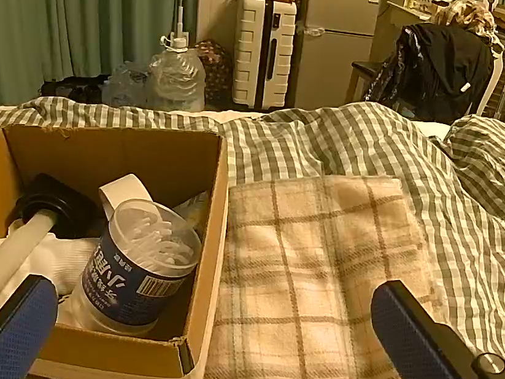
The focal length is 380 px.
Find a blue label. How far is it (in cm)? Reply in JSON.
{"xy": [129, 294], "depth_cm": 20.9}
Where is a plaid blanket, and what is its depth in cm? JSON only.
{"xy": [486, 191], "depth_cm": 42.2}
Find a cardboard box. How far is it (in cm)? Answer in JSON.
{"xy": [180, 164], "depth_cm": 32.2}
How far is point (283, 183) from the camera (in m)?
0.370
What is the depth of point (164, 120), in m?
0.542
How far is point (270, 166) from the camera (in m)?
0.410
